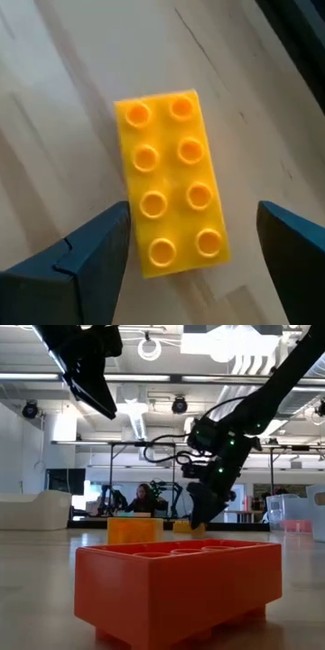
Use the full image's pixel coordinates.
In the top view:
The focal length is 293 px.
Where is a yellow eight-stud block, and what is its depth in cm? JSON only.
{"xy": [172, 180], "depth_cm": 10.1}
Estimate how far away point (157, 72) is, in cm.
13.3
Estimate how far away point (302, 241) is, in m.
0.075
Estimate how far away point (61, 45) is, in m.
0.131
